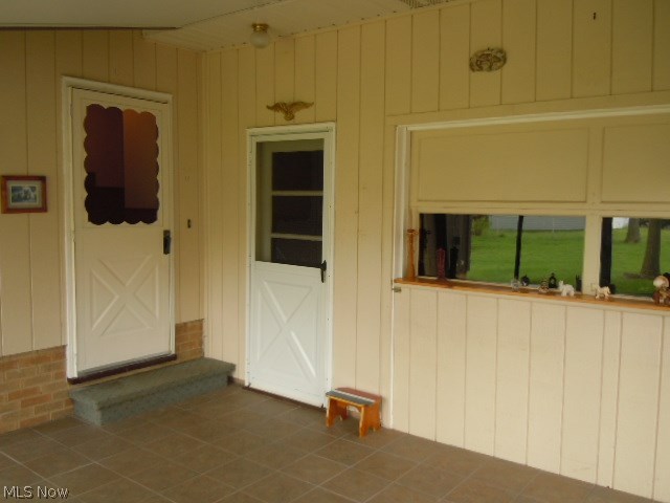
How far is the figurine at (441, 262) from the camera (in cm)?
400.7
